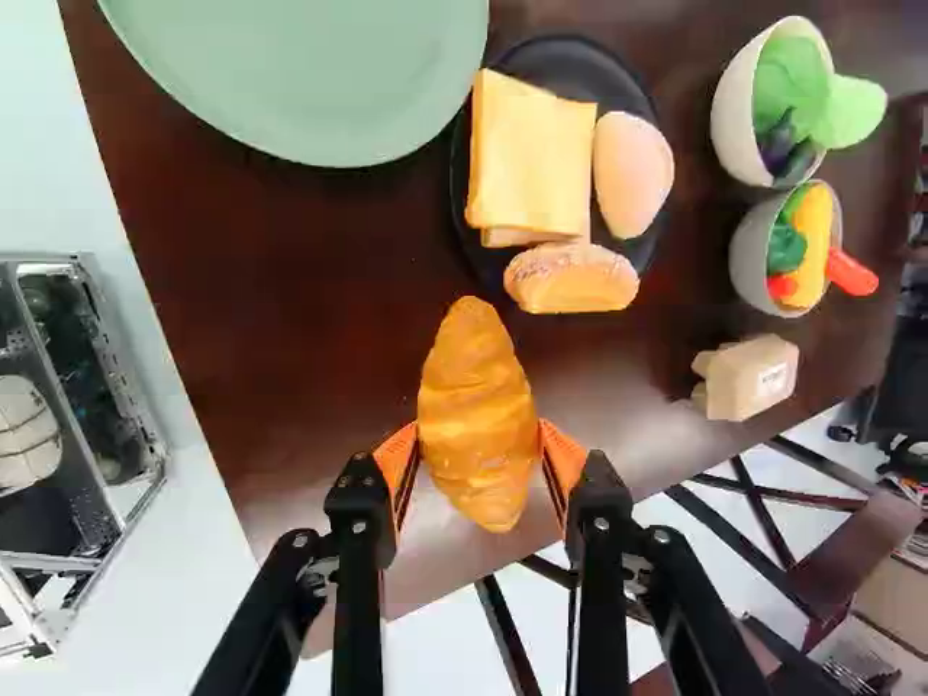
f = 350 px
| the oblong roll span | 129 mm |
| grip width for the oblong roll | 61 mm |
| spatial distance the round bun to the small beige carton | 314 mm |
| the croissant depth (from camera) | 167 mm |
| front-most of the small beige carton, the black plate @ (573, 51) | The black plate |
